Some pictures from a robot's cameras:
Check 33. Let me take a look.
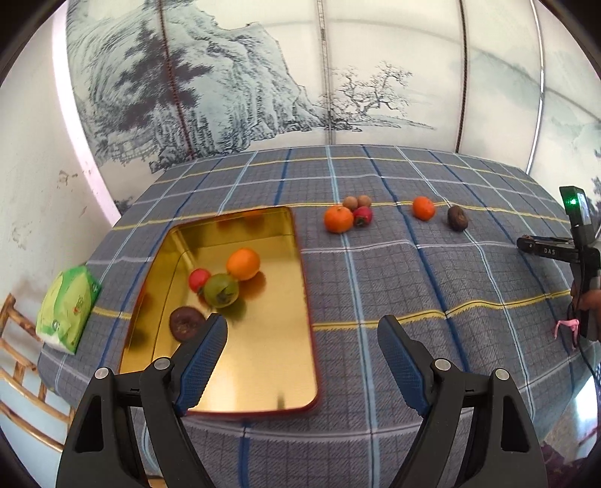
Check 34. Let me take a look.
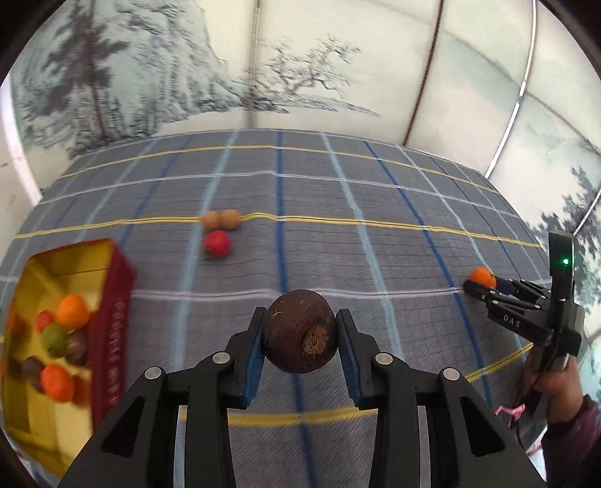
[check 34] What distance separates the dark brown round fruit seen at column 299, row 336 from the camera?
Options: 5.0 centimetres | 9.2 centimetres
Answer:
9.2 centimetres
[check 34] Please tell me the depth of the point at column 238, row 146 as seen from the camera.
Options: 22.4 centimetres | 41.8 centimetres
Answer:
41.8 centimetres
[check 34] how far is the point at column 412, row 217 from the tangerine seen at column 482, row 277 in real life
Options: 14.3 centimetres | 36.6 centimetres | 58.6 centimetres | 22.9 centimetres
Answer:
14.3 centimetres
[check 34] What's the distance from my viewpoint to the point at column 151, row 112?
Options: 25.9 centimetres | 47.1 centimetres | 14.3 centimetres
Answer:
47.1 centimetres
